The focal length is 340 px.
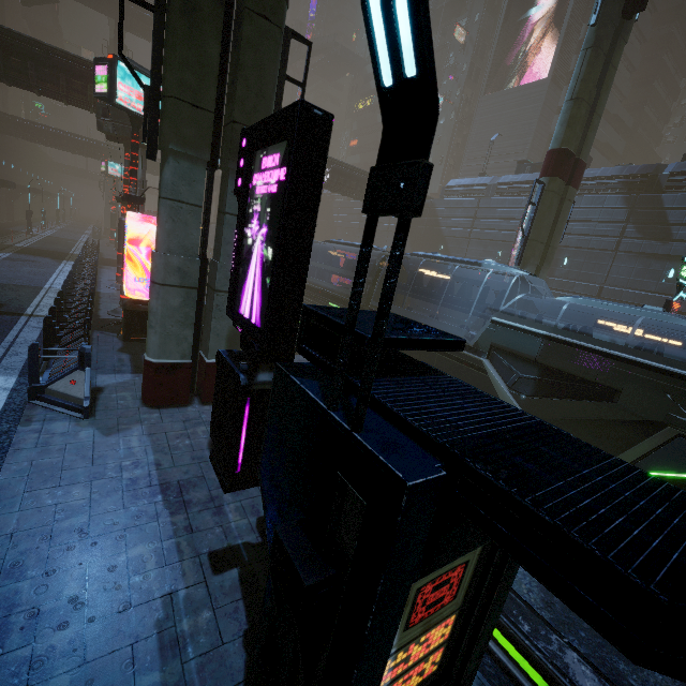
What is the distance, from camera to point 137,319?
11977 millimetres

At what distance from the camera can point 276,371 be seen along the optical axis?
2783 mm

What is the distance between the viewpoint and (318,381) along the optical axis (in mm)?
2594

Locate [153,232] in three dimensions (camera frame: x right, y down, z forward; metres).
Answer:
(-21.99, -12.90, 39.88)

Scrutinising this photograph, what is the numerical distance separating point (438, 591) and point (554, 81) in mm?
52265

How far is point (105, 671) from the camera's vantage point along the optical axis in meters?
3.38

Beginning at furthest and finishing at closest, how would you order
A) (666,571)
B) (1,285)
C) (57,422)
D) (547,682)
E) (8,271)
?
(8,271) > (1,285) > (57,422) > (547,682) > (666,571)

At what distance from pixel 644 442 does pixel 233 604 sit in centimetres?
1000

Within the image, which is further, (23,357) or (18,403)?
(23,357)

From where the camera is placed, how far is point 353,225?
1879 inches

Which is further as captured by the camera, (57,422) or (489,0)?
(489,0)

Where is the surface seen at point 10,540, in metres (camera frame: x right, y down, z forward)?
(-4.32, 2.57, 4.45)

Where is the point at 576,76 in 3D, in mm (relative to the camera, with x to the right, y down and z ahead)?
(9160, -10465, 13477)

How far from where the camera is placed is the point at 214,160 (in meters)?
7.65

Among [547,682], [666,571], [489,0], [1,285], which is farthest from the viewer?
[489,0]

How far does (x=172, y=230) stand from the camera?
23.8ft

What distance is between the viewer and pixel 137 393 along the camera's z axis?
8719mm

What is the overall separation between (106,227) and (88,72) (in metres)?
41.6

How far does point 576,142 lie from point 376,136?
173 feet

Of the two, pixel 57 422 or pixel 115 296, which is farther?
pixel 115 296

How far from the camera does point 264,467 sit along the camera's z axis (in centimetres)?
294

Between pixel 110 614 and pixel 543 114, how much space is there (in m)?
51.9

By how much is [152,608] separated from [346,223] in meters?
49.3
